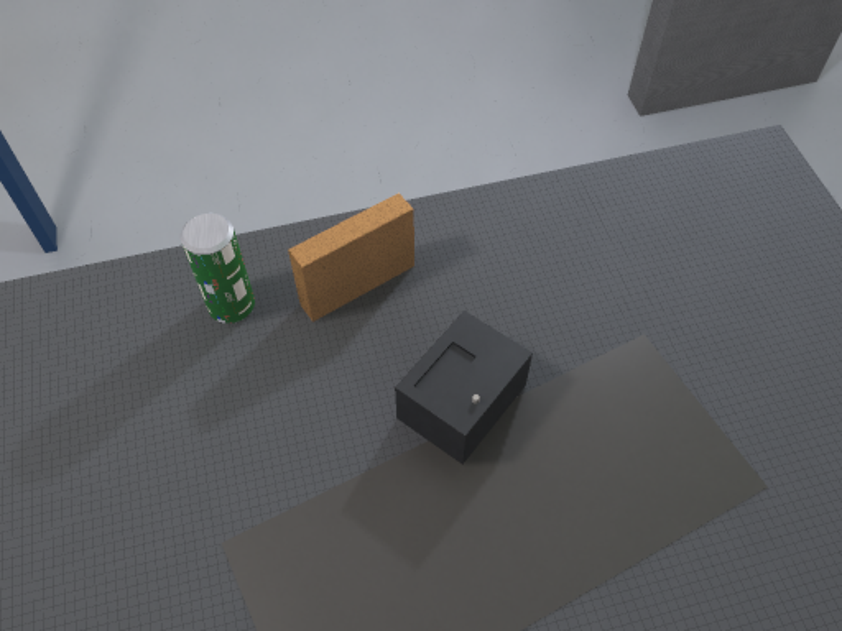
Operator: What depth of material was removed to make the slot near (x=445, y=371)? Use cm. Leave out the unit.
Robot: 0.4
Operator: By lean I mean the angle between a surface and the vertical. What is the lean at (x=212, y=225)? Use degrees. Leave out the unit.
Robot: 90
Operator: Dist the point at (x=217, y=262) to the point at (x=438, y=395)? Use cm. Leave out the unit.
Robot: 25.8
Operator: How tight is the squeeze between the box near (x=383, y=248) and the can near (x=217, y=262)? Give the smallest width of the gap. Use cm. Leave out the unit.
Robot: 5.1
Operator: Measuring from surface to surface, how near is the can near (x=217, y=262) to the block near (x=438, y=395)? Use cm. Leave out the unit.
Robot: 21.0
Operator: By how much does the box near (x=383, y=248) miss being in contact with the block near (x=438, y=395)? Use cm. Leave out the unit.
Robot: 11.8
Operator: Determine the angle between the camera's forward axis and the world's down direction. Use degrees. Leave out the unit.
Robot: 33
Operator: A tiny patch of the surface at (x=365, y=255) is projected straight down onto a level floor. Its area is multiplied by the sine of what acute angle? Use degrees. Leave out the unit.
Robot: 0
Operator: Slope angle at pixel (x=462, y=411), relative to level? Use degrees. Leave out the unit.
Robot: 0
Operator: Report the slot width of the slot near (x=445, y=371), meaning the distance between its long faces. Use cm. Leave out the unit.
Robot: 2.9
